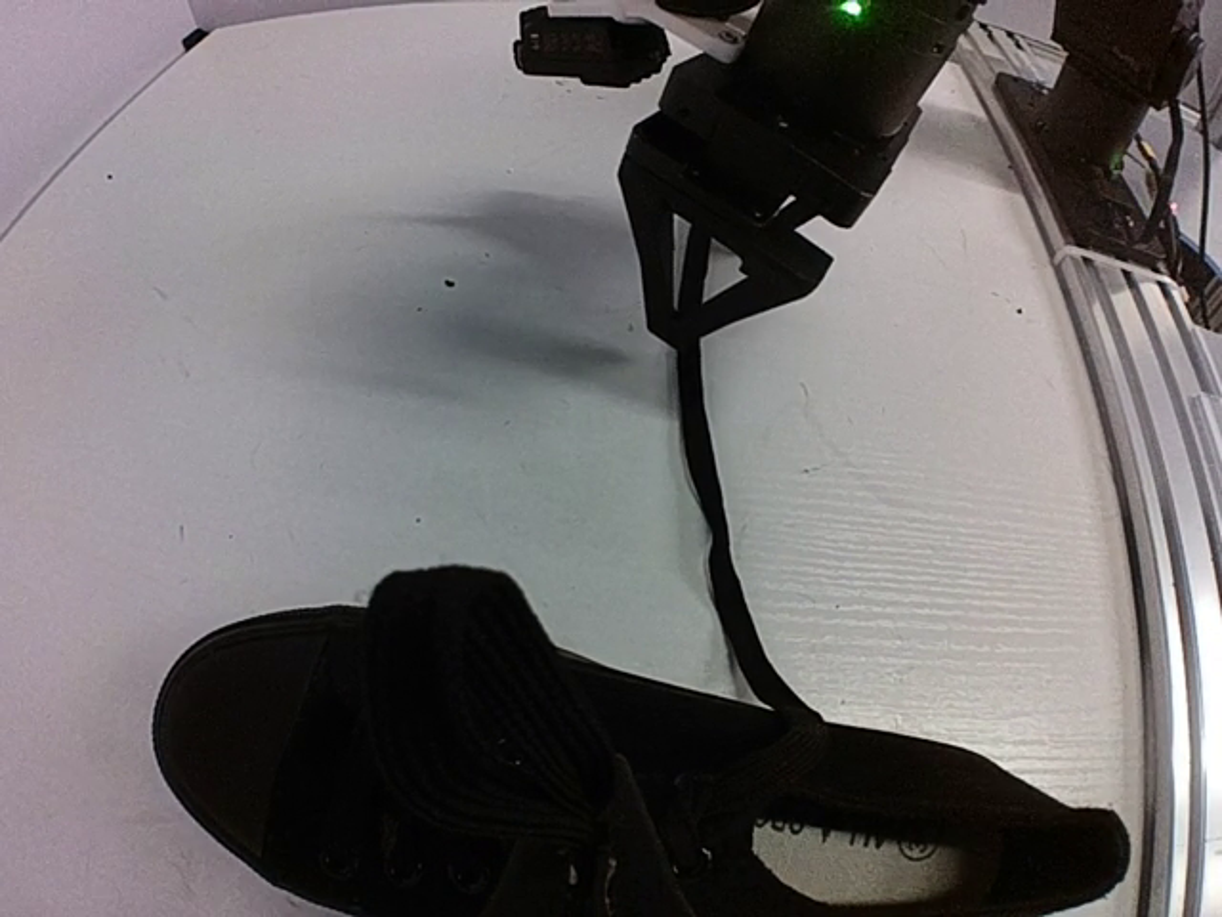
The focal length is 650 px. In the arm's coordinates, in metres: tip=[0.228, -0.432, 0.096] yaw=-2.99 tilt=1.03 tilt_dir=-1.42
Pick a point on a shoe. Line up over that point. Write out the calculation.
Shoe: at (230, 736)
Spot straight below the gripper: (601, 800)
Error right in the image ≈ -0.094 m
Error up in the image ≈ 0.005 m
Image right, in the arm's axes = (cos(yaw), sin(yaw)) = (cos(-2.99), sin(-2.99)) = (-0.989, -0.151)
Image up, in the arm's axes = (-sin(yaw), cos(yaw)) = (0.151, -0.989)
Move = error right * image right + error up * image up = -0.094 * (-0.989, -0.151) + 0.005 * (0.151, -0.989) = (0.094, 0.009) m
New position = tip + move = (0.228, -0.432) + (0.094, 0.009) = (0.322, -0.423) m
Length of the move = sqrt(0.094^2 + 0.009^2) = 0.094 m
Lined up to begin with (within 0.02 m)? 0.094 >= 0.02, so no
